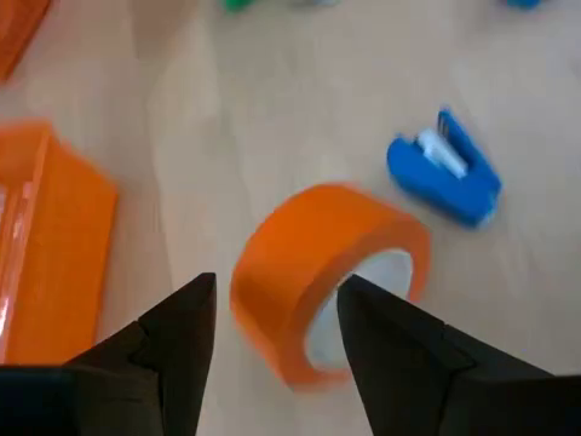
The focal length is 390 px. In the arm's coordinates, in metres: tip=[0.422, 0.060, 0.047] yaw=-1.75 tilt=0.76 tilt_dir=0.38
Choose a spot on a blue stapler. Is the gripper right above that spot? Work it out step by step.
Blue stapler: pixel (443, 182)
Going straight down, the gripper lands at: (275, 290)
Offset right in the picture ≈ 0.046 m
Offset up in the picture ≈ 0.036 m
Picture right, in the arm's axes = (cos(yaw), sin(yaw)) = (cos(-1.75), sin(-1.75)) = (-0.178, -0.984)
Picture up, in the arm's axes = (-sin(yaw), cos(yaw)) = (0.984, -0.178)
Move = offset right × picture right + offset up × picture up = 0.046 × (-0.178, -0.984) + 0.036 × (0.984, -0.178) = (0.027, -0.052) m
Goal = tip + move = (0.422, 0.060) + (0.027, -0.052) = (0.449, 0.008) m
Distance to move = √(0.027² + (-0.052)²) = 0.059 m
Lined up (within 0.02 m)? 0.059 ≥ 0.02, so no
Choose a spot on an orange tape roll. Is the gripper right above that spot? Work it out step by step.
Orange tape roll: pixel (326, 279)
Going straight down, the gripper lands at: (275, 290)
Offset right in the picture ≈ 0.015 m
Offset up in the picture ≈ 0.002 m
Picture right, in the arm's axes = (cos(yaw), sin(yaw)) = (cos(-1.75), sin(-1.75)) = (-0.178, -0.984)
Picture up, in the arm's axes = (-sin(yaw), cos(yaw)) = (0.984, -0.178)
Move = offset right × picture right + offset up × picture up = 0.015 × (-0.178, -0.984) + 0.002 × (0.984, -0.178) = (-0.001, -0.015) m
Goal = tip + move = (0.422, 0.060) + (-0.001, -0.015) = (0.421, 0.045) m
Distance to move = √((-0.001)² + (-0.015)²) = 0.015 m
Lined up (within 0.02 m)? 0.015 < 0.02, so yes
